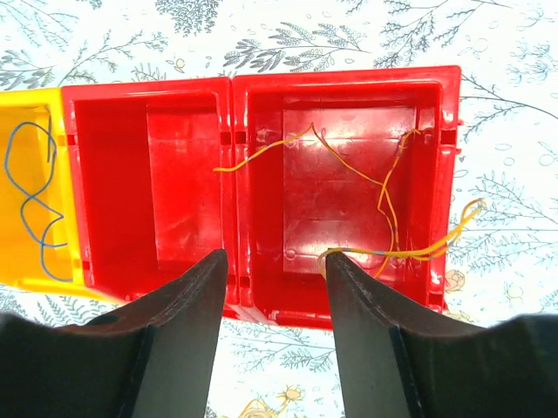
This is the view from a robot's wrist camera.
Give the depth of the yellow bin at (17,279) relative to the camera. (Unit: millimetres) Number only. 313
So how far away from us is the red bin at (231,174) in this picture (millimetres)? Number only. 205
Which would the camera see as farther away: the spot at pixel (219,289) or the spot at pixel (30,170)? spot at pixel (30,170)
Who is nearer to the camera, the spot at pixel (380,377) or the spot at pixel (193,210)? spot at pixel (380,377)
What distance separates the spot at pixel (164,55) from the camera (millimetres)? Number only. 283
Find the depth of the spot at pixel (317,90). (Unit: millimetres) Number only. 186
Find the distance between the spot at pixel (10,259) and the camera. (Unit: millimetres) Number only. 307
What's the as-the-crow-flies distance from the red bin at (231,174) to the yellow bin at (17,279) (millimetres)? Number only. 254
